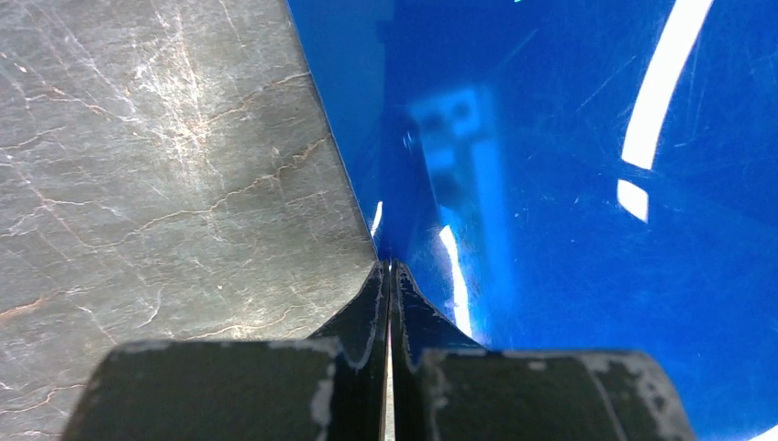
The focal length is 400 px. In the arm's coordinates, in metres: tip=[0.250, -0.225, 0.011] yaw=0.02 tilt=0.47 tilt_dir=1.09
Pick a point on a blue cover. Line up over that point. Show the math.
Blue cover: at (555, 128)
Where the gripper would land: (386, 263)
Gap right in the picture: about 0.063 m
Gap up in the picture: about 0.050 m
Picture right, in the arm's axes = (cos(yaw), sin(yaw)) = (cos(0.02), sin(0.02)) = (1.000, 0.020)
Picture up, in the arm's axes = (-sin(yaw), cos(yaw)) = (-0.020, 1.000)
Move = gap right * picture right + gap up * picture up = 0.063 * (1.000, 0.020) + 0.050 * (-0.020, 1.000) = (0.062, 0.051) m
New position = tip + move = (0.250, -0.225) + (0.062, 0.051) = (0.312, -0.174) m
Distance to move = sqrt(0.062^2 + 0.051^2) = 0.080 m
Lined up before the move (within 0.02 m)? 0.080 >= 0.02, so no
